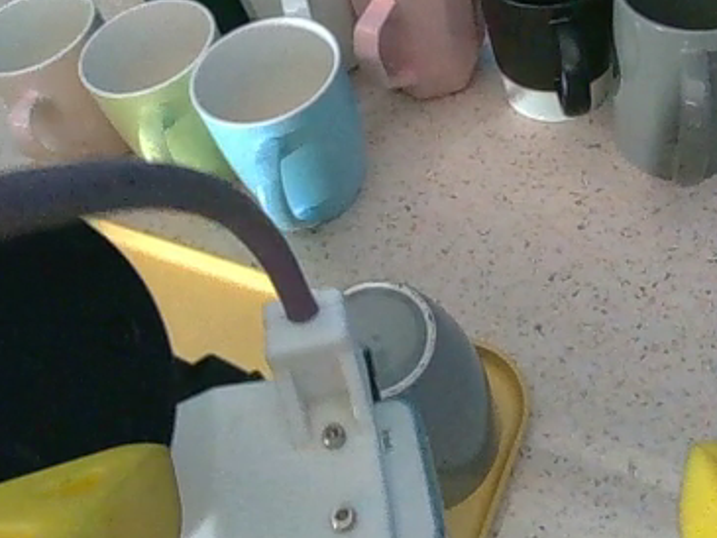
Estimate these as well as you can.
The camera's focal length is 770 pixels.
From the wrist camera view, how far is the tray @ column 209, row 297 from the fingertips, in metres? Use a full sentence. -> Measured from the fingertips, the tray is 0.37 m away.
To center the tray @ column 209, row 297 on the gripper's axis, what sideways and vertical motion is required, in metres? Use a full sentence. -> To center the tray @ column 209, row 297 on the tool axis, the gripper moves 0.12 m to the left and 0.18 m down.
